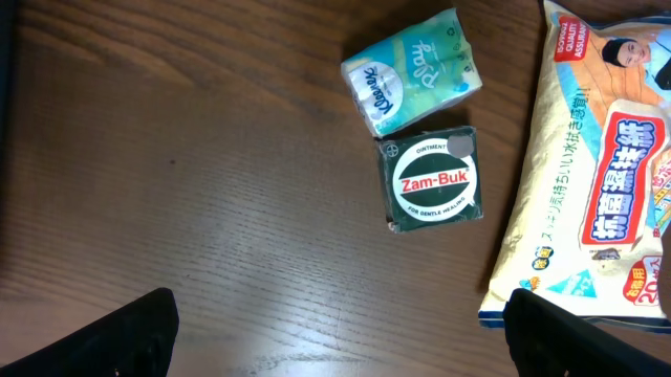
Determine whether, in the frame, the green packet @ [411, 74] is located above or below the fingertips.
above
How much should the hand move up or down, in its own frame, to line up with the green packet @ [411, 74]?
up: 44 millimeters
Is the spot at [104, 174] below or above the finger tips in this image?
above
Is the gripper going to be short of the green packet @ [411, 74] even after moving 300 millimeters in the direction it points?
no
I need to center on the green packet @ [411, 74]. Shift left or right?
right
